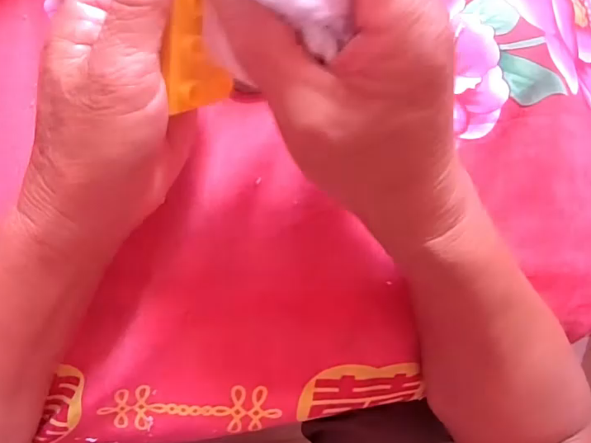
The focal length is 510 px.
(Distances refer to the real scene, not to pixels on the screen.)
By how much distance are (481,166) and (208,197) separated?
145 millimetres

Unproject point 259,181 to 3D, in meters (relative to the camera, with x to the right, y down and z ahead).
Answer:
(-0.017, -0.018, 0.235)

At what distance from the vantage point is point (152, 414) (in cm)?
24.5

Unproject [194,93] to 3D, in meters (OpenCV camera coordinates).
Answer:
(-0.035, -0.044, 0.169)

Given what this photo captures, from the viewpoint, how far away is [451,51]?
13.7 centimetres

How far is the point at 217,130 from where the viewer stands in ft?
0.75

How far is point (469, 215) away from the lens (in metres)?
0.19

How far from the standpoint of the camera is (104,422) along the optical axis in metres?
0.24

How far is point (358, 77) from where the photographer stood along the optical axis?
142mm

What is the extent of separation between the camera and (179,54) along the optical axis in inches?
6.18

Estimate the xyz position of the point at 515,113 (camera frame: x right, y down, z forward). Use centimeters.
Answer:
(12.3, -5.5, 25.6)

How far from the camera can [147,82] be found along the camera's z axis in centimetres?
14.4

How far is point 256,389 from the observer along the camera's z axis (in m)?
0.25
